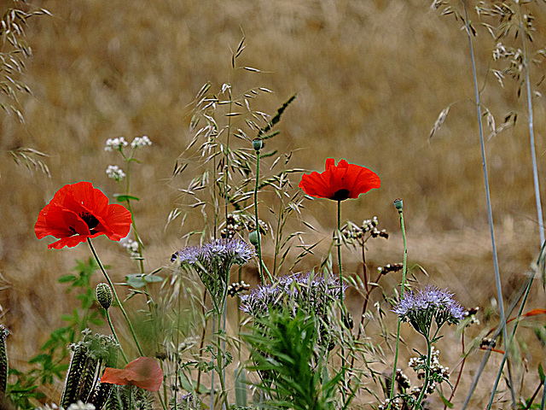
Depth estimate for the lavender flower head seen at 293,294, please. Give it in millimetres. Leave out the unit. 636
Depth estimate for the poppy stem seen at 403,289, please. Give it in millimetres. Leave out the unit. 680
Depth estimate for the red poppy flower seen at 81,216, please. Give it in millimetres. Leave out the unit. 687
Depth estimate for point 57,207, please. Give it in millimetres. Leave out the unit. 677
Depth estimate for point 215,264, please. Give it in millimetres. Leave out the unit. 659
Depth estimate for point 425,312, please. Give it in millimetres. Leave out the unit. 658
